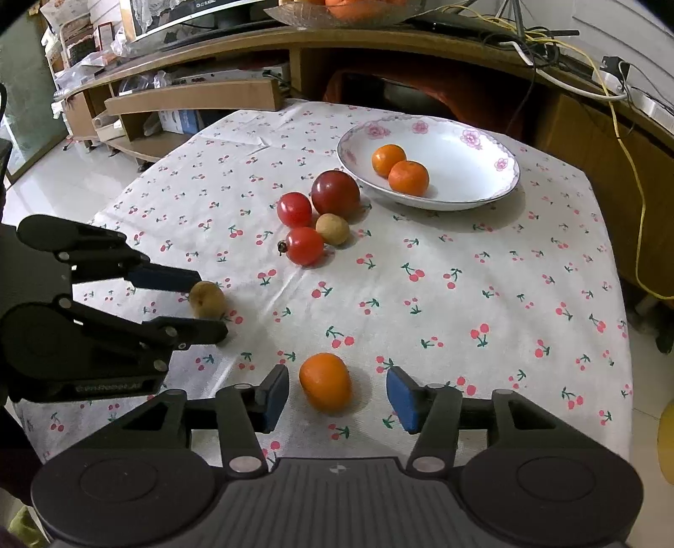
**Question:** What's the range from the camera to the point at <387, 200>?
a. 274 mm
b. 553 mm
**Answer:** a. 274 mm

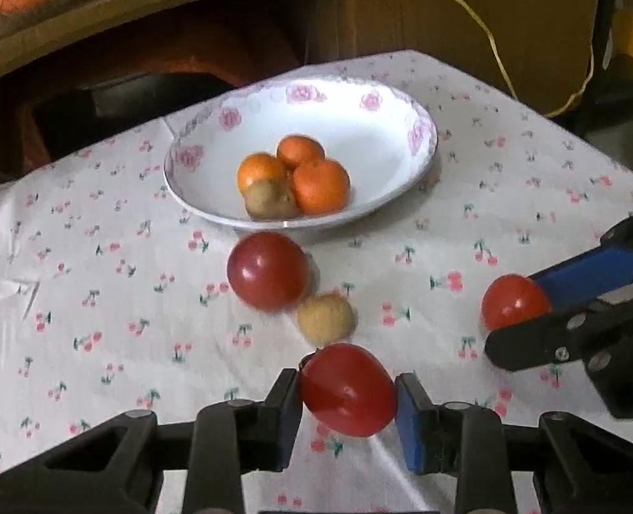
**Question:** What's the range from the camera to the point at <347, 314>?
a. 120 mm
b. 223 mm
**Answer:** b. 223 mm

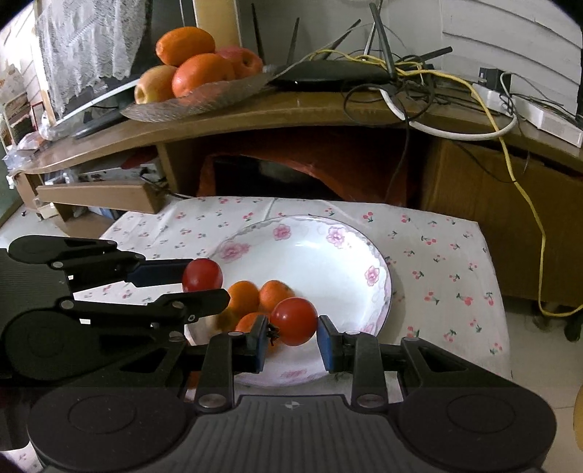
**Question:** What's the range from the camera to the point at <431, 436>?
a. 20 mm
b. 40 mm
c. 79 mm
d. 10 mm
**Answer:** b. 40 mm

